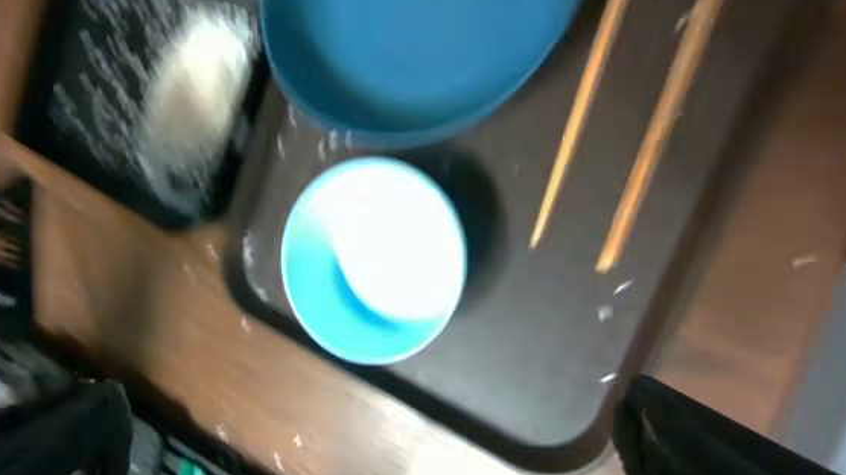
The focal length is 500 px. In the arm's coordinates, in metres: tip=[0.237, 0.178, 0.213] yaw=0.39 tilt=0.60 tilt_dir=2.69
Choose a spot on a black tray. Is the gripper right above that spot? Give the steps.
Black tray: at (554, 329)
Going straight down, the gripper lands at: (519, 301)
Offset right in the image: about 0.020 m
Offset up in the image: about -0.016 m
Image right, in the arm's axes = (cos(yaw), sin(yaw)) = (cos(0.39), sin(0.39)) = (0.925, 0.380)
Image up, in the arm's axes = (-sin(yaw), cos(yaw)) = (-0.380, 0.925)
Move = offset right * image right + offset up * image up = 0.020 * (0.925, 0.380) + (-0.016) * (-0.380, 0.925) = (0.025, -0.007) m
New position = tip + move = (0.237, 0.178) + (0.025, -0.007) = (0.262, 0.171) m
Distance to move = sqrt(0.025^2 + (-0.007)^2) = 0.026 m
Lined up (within 0.02 m)? 0.026 >= 0.02, so no
